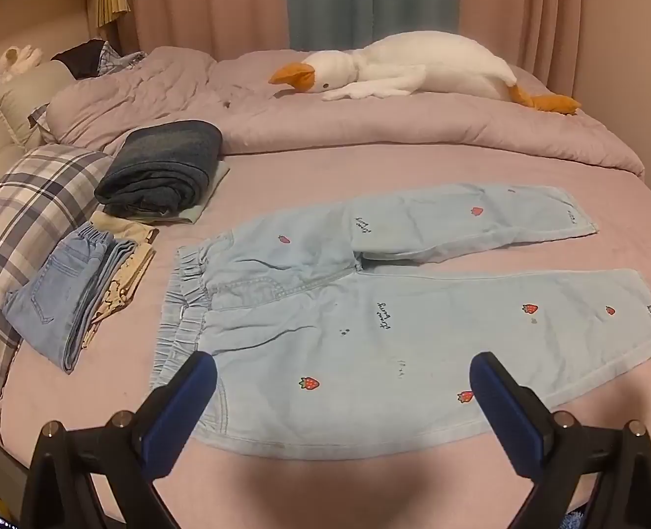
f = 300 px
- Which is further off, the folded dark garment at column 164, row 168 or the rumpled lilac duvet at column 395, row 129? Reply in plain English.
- The rumpled lilac duvet, it's more distant.
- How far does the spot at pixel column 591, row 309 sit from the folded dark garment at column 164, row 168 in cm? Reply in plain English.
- roughly 73.0 cm
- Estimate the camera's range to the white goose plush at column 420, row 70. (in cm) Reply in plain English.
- Maybe 61.8 cm.
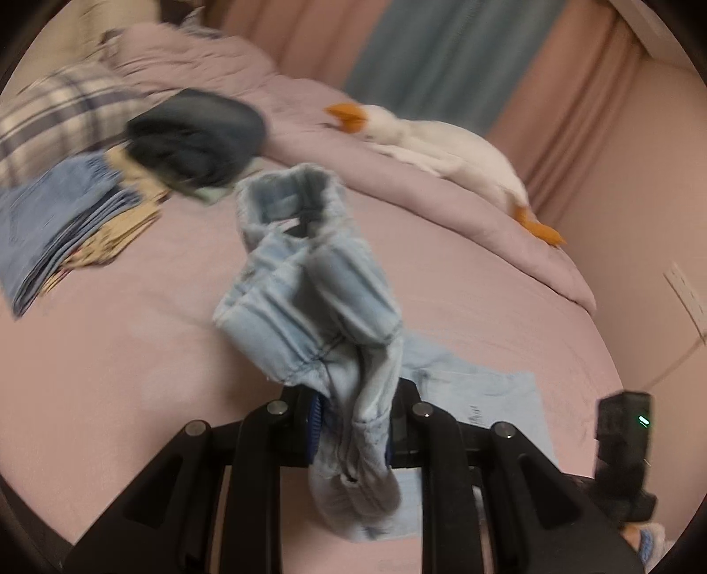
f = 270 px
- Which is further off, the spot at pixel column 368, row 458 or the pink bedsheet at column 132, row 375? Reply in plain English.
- The pink bedsheet at column 132, row 375, it's more distant.
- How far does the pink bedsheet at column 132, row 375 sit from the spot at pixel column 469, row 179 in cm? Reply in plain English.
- roughly 81.8 cm
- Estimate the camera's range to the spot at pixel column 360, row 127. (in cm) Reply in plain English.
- Maybe 64.2 cm.
